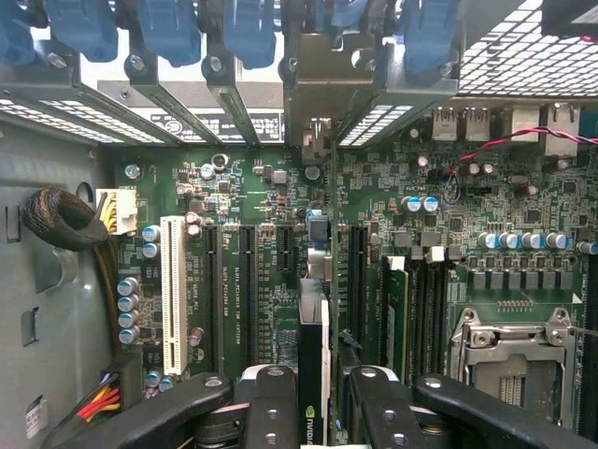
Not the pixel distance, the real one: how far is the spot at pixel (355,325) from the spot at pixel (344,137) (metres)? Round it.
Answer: approximately 0.11m
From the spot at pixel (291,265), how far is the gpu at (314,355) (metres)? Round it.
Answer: approximately 0.09m
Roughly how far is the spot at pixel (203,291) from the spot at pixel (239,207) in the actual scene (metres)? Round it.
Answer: approximately 0.05m
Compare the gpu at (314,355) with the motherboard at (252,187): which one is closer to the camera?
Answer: the gpu
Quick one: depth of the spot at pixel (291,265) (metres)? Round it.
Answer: approximately 0.21m
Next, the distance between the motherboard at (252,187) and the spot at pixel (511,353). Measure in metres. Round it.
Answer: approximately 0.18m
